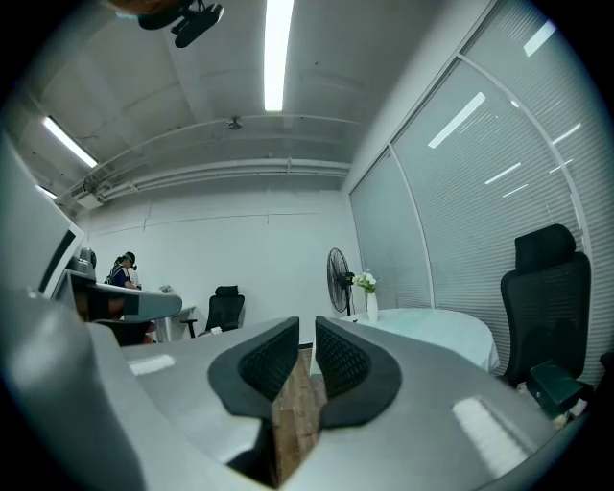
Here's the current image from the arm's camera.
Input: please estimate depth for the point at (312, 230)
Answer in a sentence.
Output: The z-distance from the camera to the point at (312, 230) is 2.386 meters.
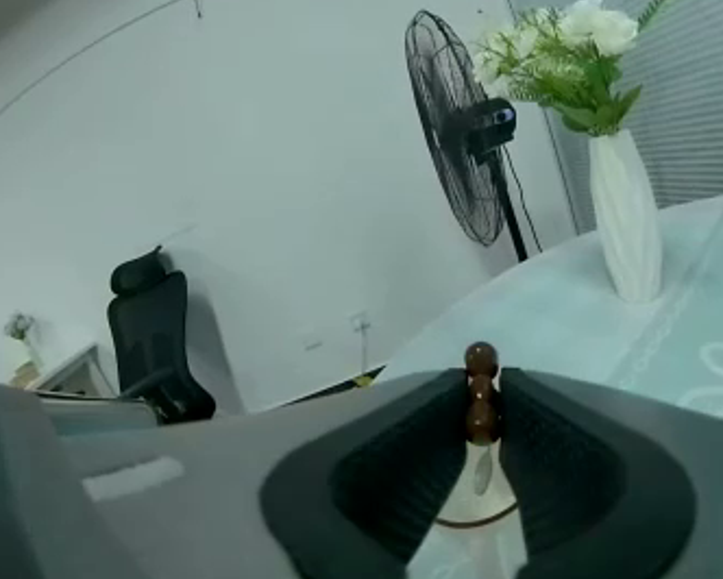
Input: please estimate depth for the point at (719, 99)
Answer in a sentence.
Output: The z-distance from the camera to the point at (719, 99) is 0.357 meters.
